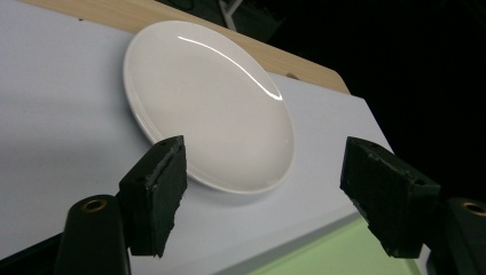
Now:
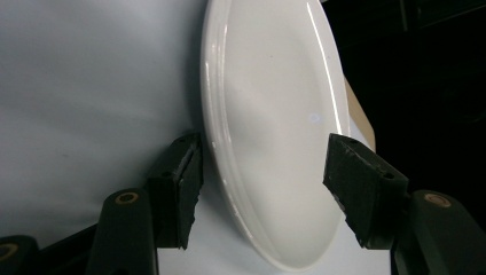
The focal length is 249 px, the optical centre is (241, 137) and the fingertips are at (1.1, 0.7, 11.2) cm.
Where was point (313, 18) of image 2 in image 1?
[195, 41]
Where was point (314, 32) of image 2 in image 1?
[205, 47]
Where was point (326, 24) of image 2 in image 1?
[213, 35]
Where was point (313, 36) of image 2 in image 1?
[207, 49]
